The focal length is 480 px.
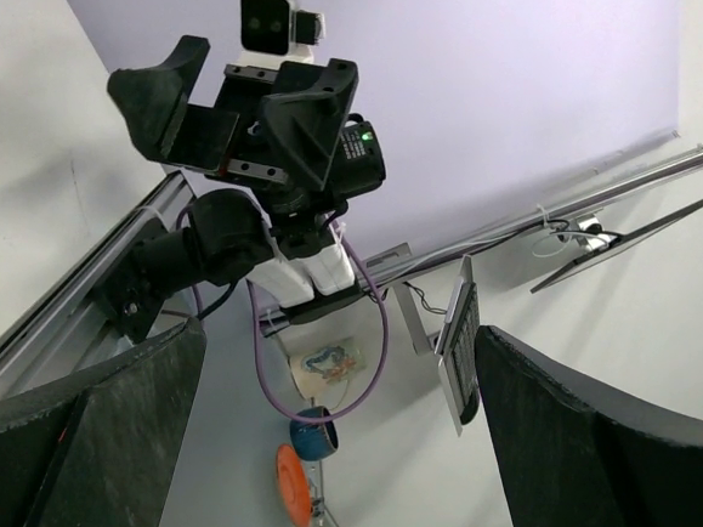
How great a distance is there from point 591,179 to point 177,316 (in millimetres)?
751

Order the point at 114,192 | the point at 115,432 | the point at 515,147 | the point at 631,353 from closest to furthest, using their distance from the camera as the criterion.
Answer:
the point at 115,432 → the point at 114,192 → the point at 515,147 → the point at 631,353

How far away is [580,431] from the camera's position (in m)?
0.08

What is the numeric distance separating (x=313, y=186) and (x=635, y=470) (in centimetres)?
27.5

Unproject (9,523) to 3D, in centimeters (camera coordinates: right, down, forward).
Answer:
(-4.9, 3.8, 6.8)

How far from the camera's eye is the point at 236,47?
0.70 metres

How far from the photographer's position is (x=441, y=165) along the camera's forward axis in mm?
826

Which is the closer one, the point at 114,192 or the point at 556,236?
the point at 114,192

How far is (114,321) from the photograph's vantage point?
0.43 metres

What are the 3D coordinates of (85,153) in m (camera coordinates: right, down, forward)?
(-0.284, -0.117, 0.509)

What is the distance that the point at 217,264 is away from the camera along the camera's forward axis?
0.47 meters

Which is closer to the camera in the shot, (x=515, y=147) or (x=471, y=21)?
(x=471, y=21)

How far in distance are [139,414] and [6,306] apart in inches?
11.61

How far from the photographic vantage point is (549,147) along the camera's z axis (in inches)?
32.89

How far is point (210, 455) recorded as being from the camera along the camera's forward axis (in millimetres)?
517

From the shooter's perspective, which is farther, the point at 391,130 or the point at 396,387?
the point at 396,387

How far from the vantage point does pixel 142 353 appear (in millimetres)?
112

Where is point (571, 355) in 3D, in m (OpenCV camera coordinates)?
(0.523, 0.218, 1.115)

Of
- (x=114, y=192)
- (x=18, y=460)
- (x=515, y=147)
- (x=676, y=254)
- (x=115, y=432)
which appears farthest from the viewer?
(x=676, y=254)

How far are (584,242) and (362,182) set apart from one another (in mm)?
562

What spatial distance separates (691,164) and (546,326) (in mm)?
432

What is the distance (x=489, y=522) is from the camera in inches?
50.45

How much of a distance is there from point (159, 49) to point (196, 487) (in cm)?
58.7
